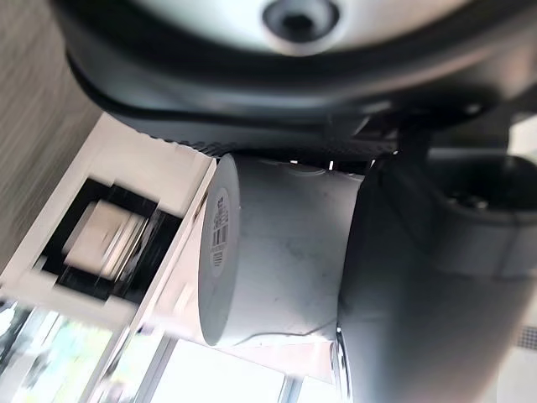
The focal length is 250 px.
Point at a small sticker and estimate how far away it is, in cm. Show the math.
Pixel: (221, 210)
Edge pixels: (216, 275), (223, 188)
Span in pixels = sqrt((223 - 216)^2 + (275 - 188)^2) = 87 px
True span: about 2.8 cm
Depth = focal length * true span / span in pixels = 250 * 2.8 / 87 = 8.0 cm
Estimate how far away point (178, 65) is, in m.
0.047
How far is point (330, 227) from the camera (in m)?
0.073
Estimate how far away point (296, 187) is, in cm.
7.7
